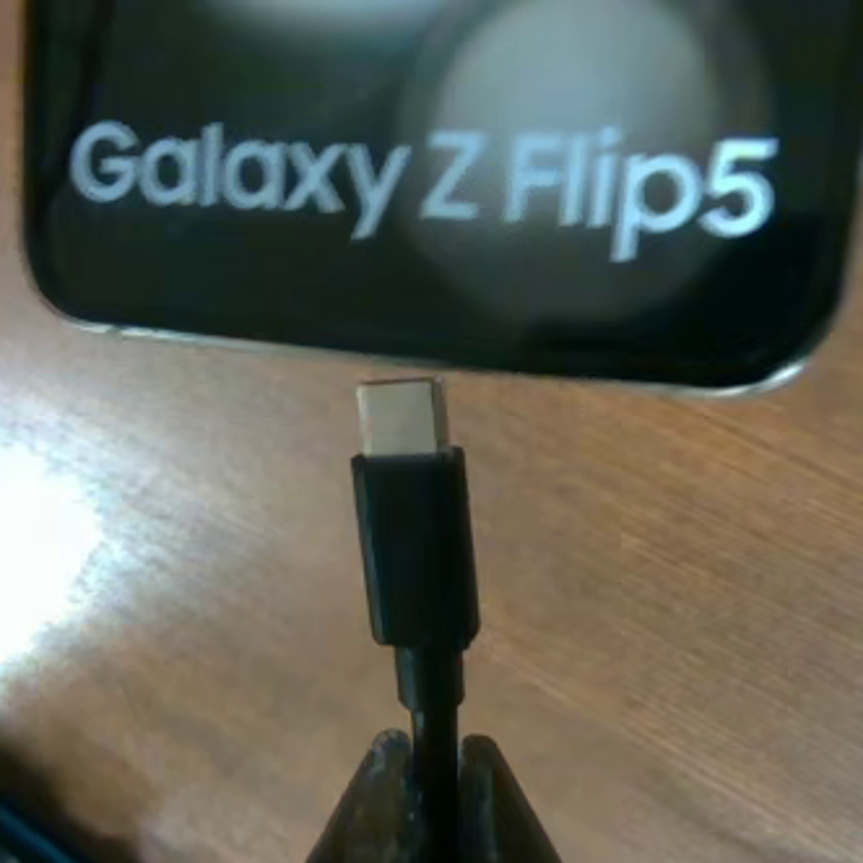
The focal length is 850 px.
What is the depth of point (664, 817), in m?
0.269
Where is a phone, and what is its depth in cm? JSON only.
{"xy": [526, 185], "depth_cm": 6.3}
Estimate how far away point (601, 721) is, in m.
0.276
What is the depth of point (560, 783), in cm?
27.9
